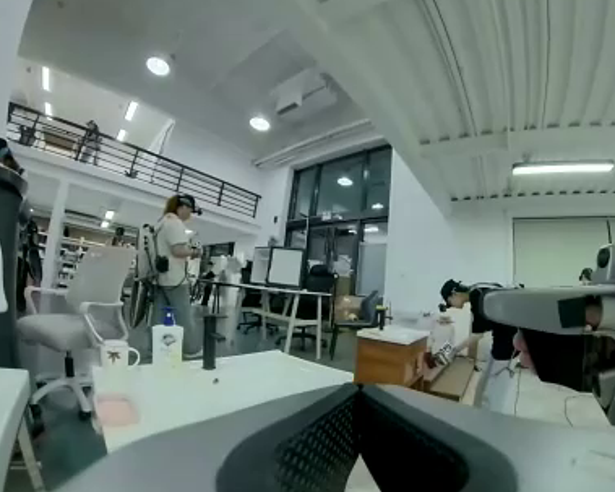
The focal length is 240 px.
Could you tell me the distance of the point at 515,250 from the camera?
3.206 metres

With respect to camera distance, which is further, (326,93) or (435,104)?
(326,93)

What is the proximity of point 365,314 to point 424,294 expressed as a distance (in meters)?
2.074

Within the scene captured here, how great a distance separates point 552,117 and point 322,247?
5.345 meters

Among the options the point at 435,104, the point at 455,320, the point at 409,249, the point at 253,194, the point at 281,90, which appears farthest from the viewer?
the point at 253,194

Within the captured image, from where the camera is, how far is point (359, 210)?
5.788 meters

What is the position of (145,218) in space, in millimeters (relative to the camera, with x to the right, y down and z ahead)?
(-3919, -712, 5613)

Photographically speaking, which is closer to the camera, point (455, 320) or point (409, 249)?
point (455, 320)

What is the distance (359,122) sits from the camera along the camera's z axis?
5.149 meters

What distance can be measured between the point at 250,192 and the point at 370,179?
3.678 metres

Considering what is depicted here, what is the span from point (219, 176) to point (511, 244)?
279.30 inches

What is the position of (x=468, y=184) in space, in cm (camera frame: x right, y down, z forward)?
(246.5, -103.4, 329.4)

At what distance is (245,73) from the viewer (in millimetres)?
4990

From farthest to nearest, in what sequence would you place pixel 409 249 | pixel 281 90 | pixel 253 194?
pixel 253 194 > pixel 281 90 > pixel 409 249

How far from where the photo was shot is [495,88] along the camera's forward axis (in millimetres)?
1496

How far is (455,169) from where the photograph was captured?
2.984 meters

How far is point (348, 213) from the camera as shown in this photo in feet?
19.448

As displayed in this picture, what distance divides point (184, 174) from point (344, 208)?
419.0 centimetres

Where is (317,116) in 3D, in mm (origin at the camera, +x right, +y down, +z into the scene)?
(163, -3339, 6026)

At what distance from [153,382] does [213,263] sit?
6.340m

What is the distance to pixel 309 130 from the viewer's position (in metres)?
6.251

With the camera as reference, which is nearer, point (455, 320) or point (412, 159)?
point (412, 159)

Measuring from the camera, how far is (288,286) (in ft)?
8.697
